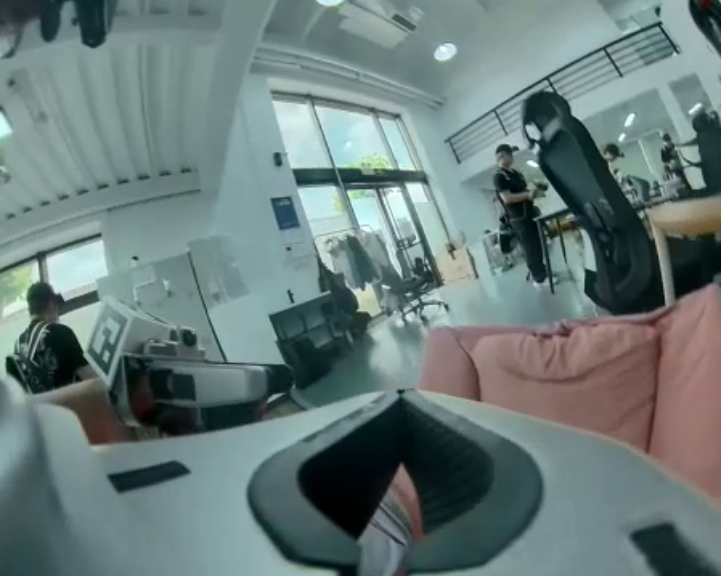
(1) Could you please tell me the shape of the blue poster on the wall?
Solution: Rectangular
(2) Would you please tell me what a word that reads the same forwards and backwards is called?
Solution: A palindrome
(3) Estimate depth: the armchair at (591, 368). (Unit: cm) Don't use digits.
Solution: thirty-five centimetres
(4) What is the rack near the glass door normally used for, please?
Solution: Hanging clothes
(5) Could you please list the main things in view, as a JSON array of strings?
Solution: ["people", "pink sofa", "office chairs", "clothes rack", "windows", "glass door", "ceiling lights", "railing", "blue poster", "tables", "gripper"]
